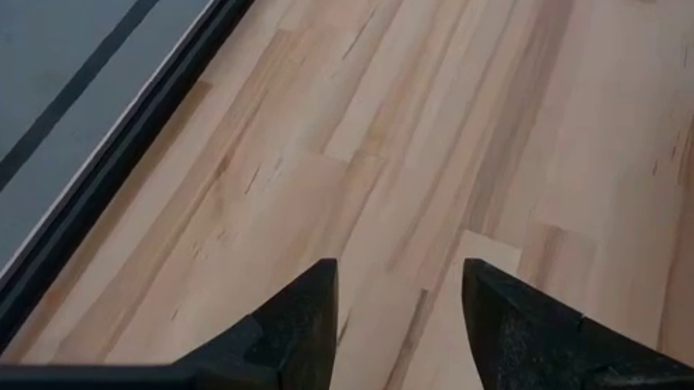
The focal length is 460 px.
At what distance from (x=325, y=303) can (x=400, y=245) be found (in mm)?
236

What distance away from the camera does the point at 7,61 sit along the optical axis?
1676 mm

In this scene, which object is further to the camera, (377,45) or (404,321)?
(377,45)

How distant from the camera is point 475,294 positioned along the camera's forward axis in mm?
96

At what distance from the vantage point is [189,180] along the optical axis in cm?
35.4

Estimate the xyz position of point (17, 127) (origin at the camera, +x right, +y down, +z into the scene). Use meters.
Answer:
(-1.089, -0.223, 1.547)

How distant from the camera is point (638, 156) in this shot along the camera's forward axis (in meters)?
0.33

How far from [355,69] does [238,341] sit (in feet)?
1.14

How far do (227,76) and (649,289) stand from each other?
0.36 metres

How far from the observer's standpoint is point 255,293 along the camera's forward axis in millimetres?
311

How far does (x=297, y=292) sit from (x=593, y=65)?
37.6cm

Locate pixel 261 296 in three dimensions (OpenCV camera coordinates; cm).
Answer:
(-5.8, 6.9, 30.9)

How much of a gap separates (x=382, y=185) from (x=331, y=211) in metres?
0.04

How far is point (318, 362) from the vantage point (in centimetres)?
8.0

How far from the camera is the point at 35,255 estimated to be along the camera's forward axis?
1.059 feet

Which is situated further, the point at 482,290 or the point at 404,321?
the point at 404,321

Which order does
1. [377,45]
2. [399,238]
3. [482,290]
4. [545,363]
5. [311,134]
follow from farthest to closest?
[377,45]
[311,134]
[399,238]
[482,290]
[545,363]

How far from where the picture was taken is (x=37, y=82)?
1.62 m

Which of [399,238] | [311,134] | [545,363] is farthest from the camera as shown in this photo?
[311,134]

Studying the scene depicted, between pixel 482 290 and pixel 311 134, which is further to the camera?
pixel 311 134

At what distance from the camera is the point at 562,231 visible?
0.31 meters

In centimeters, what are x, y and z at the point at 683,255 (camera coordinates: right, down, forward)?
(22.7, 4.1, 29.5)

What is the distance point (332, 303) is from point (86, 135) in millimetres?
1645
